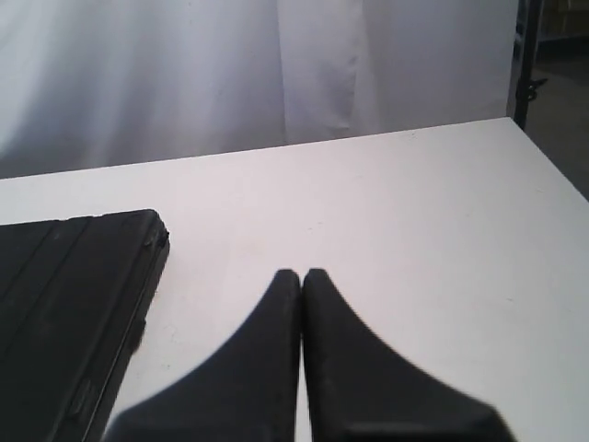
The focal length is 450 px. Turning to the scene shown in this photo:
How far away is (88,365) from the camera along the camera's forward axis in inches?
13.13

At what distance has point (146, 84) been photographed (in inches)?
27.67

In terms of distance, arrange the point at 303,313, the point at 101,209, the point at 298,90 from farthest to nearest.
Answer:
the point at 298,90 → the point at 101,209 → the point at 303,313

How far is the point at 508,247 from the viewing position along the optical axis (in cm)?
46.1

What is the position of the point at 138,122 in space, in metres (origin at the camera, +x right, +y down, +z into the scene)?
(-0.250, -0.130, 0.735)

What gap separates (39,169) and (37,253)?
40.1 cm

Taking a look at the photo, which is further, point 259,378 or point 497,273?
point 497,273

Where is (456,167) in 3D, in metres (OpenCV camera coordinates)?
(0.209, -0.045, 0.586)

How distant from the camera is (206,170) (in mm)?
646

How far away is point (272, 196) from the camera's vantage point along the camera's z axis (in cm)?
57.7

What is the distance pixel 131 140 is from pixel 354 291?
493 mm

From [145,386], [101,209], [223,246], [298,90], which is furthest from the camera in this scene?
[298,90]

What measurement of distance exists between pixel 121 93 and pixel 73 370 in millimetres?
493

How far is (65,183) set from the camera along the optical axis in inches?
25.83

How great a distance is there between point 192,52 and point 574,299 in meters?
0.573

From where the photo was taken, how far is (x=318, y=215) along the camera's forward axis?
1.757 ft

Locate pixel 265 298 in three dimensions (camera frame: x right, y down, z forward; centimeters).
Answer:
(-0.6, 2.1, 9.8)

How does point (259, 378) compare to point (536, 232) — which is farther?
point (536, 232)

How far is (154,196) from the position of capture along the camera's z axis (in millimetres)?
606

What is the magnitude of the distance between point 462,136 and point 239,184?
321mm

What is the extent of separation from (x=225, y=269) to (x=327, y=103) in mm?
359

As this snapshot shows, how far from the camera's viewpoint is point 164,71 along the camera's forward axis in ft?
2.274

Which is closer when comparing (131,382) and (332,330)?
(332,330)
